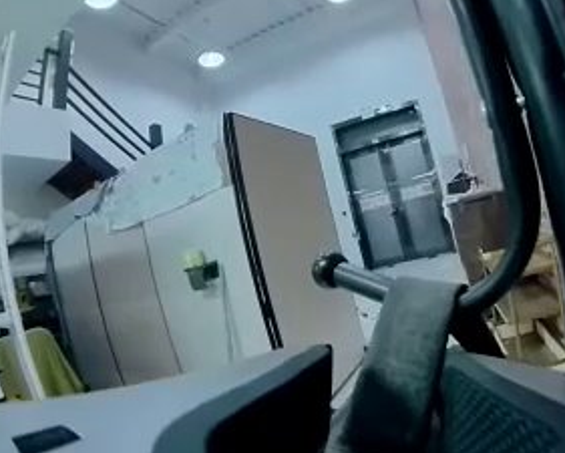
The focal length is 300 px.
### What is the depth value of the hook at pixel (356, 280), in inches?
5.6

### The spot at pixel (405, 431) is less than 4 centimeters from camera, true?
Nope.

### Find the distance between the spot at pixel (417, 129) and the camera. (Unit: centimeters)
481.2

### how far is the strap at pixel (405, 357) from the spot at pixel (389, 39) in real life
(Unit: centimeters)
619.5

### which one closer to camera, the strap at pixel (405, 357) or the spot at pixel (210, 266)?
strap at pixel (405, 357)

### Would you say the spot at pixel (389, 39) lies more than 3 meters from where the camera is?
Yep.

